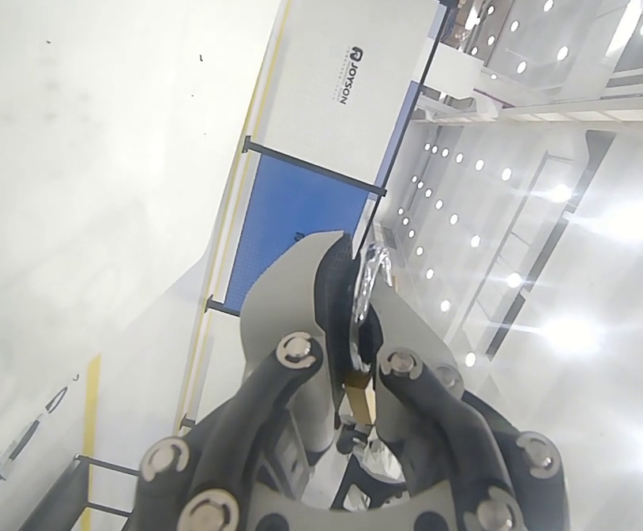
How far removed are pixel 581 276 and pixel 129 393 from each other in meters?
5.132

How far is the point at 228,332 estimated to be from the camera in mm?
3945

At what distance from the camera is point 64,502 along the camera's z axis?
186.6 cm

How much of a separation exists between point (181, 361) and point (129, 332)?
1590mm

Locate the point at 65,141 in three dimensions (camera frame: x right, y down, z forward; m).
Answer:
(-0.159, -0.077, 0.248)

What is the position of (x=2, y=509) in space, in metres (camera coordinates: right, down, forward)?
(-1.213, 0.921, 1.437)

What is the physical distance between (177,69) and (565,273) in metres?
5.601

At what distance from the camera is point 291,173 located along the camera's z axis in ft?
10.474

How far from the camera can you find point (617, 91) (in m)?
4.134

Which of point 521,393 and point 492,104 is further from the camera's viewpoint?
point 492,104

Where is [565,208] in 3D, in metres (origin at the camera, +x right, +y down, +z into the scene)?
(3.365, -0.801, 4.868)

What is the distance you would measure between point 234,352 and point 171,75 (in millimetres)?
3911

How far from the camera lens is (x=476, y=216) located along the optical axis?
20.282 feet

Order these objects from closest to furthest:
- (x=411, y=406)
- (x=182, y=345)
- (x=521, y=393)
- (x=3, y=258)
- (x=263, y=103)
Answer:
(x=411, y=406) < (x=3, y=258) < (x=263, y=103) < (x=182, y=345) < (x=521, y=393)

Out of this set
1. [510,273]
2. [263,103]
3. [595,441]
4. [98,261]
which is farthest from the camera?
[510,273]

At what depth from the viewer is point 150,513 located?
0.232 feet

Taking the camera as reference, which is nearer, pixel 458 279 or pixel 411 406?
pixel 411 406

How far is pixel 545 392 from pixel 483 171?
3618mm

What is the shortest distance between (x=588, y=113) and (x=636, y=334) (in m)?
2.772

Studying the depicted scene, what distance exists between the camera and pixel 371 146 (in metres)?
3.001

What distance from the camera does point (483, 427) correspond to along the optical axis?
0.076 metres

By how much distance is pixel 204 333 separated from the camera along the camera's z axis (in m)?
4.004

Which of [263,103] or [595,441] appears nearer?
[263,103]
